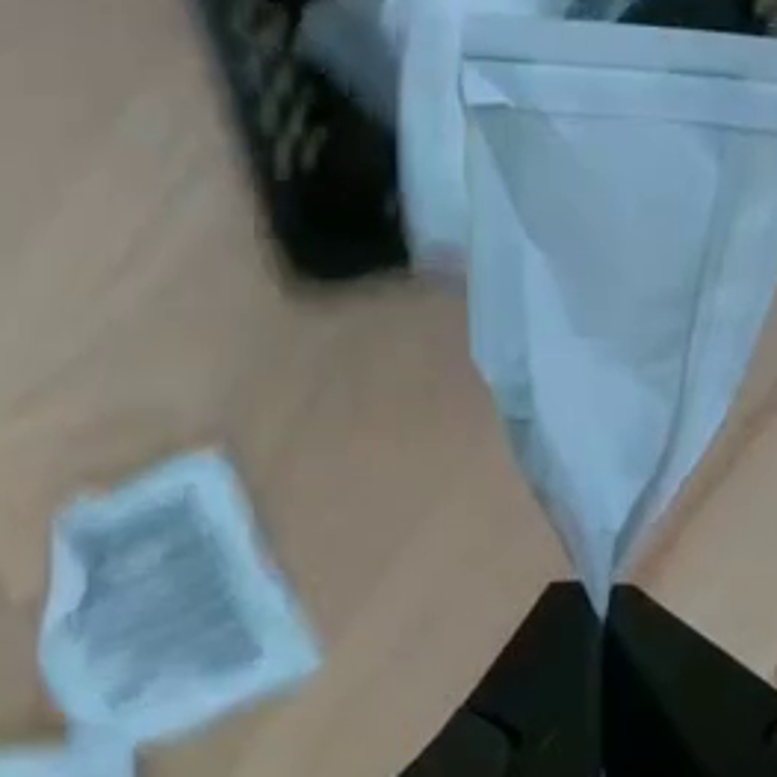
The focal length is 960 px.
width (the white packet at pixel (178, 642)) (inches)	2.0
